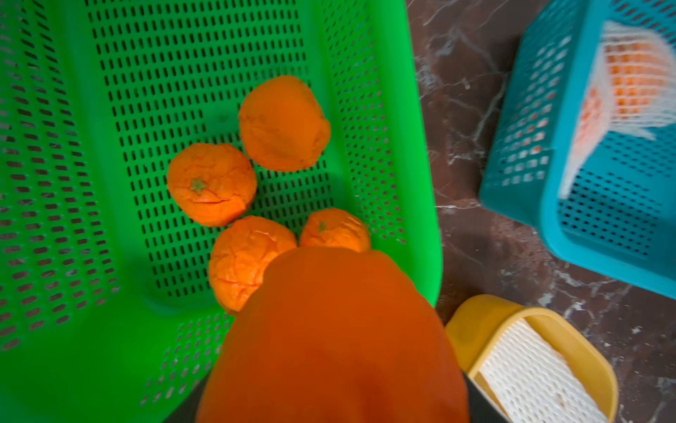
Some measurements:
If the camera rolled a full turn around its lens axis, which side of the image would the green basket near (x=127, y=80) be on, left or right?
Answer:
left
To push the green basket near (x=127, y=80) off the farther of the photo's left and right edges, which side of it do I poke, left or right?
Answer:
left
Would shoving the blue basket near (x=609, y=230) rightward bring it closer to the middle of the picture?
Answer:
no
